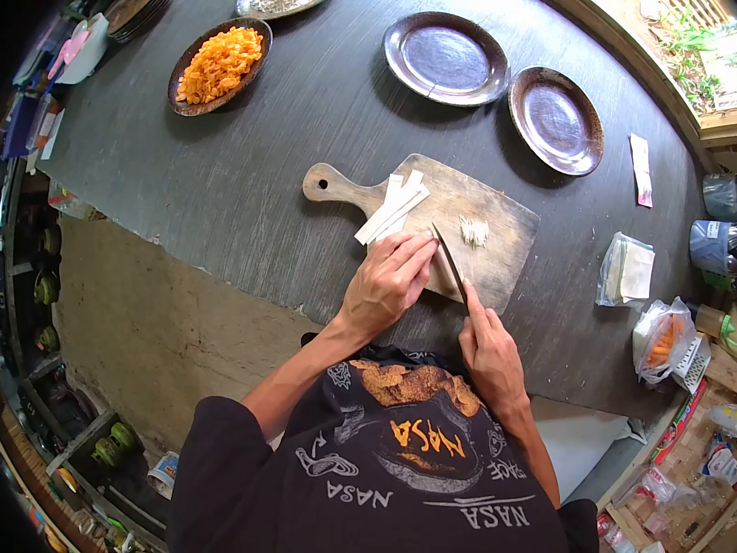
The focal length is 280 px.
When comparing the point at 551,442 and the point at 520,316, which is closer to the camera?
the point at 520,316

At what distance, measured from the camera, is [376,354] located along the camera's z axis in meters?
0.39

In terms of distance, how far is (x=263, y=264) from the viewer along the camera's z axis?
1.225 feet

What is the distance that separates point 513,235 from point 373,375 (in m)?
0.27

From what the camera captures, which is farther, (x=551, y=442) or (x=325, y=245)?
(x=551, y=442)

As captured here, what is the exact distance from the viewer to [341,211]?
0.37m

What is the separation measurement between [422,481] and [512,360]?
0.20 metres

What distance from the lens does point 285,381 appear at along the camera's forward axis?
34.3cm

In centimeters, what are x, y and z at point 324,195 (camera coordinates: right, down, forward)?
(-5.7, -10.2, 34.5)

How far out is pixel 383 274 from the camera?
30.7 centimetres

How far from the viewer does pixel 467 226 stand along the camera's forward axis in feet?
1.16

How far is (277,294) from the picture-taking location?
0.38 metres

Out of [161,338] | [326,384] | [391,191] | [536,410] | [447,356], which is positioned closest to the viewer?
[326,384]

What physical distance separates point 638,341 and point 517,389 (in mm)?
391

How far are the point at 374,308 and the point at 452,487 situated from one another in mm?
209

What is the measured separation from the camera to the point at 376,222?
1.144 ft

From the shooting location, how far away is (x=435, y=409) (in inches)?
9.80

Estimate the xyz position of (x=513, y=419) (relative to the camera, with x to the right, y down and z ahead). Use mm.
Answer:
(184, 185, 296)

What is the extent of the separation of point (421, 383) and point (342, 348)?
108 millimetres

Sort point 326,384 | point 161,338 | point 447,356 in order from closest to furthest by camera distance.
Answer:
point 326,384 → point 447,356 → point 161,338

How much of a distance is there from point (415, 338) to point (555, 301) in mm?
242

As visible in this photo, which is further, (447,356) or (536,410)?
(536,410)

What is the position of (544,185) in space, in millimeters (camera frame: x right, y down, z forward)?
(266, -144, 356)
